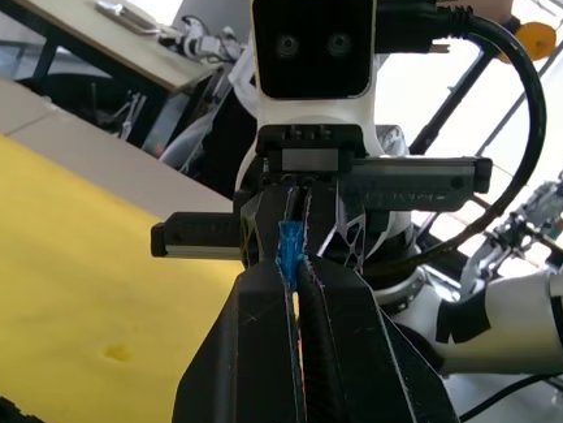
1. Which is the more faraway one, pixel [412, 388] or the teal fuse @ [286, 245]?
Farther: the teal fuse @ [286, 245]
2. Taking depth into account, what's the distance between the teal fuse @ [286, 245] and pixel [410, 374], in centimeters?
My estimate is 3.8 cm.
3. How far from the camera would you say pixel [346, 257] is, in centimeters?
I'd say 17.5 cm.
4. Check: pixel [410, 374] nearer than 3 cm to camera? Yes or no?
no
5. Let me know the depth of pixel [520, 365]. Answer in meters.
That's 0.323 m.
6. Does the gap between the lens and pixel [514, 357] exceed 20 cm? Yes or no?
yes
